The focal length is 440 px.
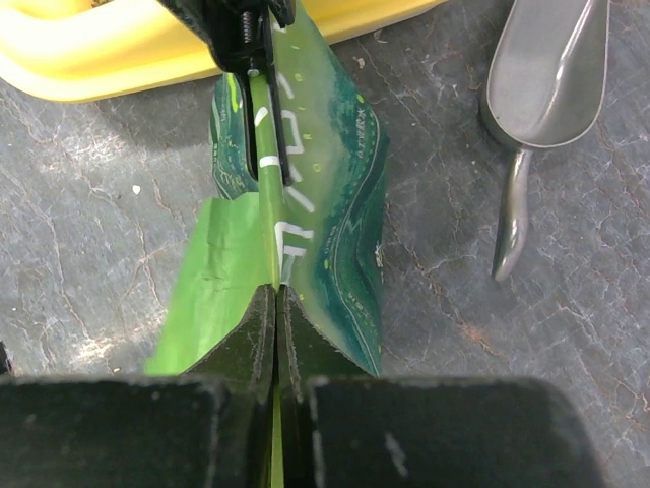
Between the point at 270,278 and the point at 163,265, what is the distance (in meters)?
0.237

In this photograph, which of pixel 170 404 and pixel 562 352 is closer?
pixel 170 404

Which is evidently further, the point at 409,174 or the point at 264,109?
the point at 409,174

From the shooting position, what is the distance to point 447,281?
0.359 meters

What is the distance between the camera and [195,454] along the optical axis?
0.031m

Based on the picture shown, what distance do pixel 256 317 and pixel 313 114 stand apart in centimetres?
9.8

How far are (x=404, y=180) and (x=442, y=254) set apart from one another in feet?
0.216

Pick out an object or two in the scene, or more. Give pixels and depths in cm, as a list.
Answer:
- clip (245,32): 13.8 cm

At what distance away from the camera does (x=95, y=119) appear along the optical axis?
334 millimetres

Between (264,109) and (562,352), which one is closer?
(264,109)

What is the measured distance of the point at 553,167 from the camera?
36.0cm

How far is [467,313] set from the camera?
1.184 feet

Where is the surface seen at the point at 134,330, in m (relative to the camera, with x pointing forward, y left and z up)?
(0.343, 0.156, -0.071)

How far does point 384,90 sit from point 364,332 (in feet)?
0.715

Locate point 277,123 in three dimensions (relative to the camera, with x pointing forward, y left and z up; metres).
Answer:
(0.146, 0.016, 0.040)

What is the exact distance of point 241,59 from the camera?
0.142 metres

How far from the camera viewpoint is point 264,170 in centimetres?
14.1

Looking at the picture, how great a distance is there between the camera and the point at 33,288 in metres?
0.336
